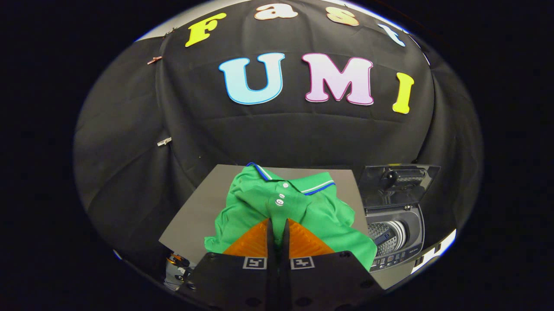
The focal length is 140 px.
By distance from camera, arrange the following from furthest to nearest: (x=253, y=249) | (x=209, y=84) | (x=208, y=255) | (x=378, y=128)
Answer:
1. (x=378, y=128)
2. (x=209, y=84)
3. (x=253, y=249)
4. (x=208, y=255)

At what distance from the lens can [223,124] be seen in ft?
2.38

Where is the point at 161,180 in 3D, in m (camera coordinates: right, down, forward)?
(-0.745, 0.139, 0.653)

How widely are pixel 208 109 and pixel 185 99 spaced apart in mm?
182

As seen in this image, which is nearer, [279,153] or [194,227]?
[194,227]

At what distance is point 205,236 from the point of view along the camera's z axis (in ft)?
0.61

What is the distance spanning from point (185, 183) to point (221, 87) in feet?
2.54

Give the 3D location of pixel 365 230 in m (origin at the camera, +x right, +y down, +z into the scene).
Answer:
(0.149, 0.138, 0.186)

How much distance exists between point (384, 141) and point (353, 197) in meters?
0.71

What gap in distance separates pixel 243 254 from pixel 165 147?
94.4 cm

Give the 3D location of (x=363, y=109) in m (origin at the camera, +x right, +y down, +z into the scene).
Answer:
(0.443, -0.318, 0.612)

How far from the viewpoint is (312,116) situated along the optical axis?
2.244 ft

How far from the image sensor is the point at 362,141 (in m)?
0.74

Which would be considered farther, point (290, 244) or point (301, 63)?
point (301, 63)

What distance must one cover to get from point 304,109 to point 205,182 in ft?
1.93

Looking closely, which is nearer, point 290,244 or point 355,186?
point 290,244

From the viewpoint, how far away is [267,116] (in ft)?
2.28

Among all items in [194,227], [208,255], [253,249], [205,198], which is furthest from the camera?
[205,198]

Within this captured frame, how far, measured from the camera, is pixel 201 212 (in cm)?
23.3

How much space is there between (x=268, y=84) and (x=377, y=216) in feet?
2.59

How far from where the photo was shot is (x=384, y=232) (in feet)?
1.64

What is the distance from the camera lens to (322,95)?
606mm

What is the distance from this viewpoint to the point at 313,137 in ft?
2.47
